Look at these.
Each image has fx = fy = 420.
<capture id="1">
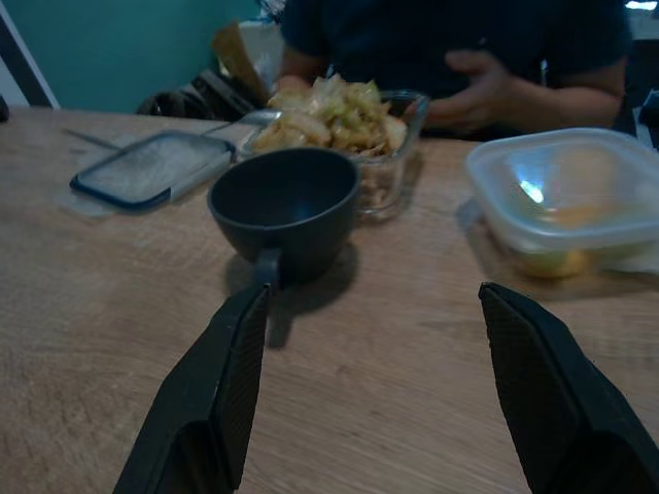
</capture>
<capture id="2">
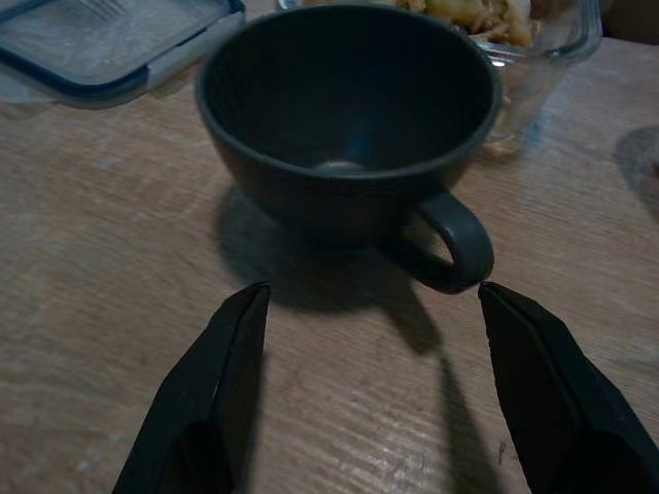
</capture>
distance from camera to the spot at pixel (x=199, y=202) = 18 cm
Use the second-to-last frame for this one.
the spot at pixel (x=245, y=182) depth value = 30 cm
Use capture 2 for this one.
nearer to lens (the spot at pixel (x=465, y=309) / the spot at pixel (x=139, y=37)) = The spot at pixel (x=465, y=309)
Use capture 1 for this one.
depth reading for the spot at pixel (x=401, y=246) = 30 cm
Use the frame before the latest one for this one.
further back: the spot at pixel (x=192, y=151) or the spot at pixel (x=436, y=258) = The spot at pixel (x=192, y=151)
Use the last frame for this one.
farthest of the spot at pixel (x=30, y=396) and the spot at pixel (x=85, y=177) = The spot at pixel (x=85, y=177)
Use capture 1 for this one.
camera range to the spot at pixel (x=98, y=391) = 23 cm
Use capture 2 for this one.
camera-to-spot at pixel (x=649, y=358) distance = 14 cm
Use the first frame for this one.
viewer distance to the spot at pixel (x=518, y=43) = 49 cm
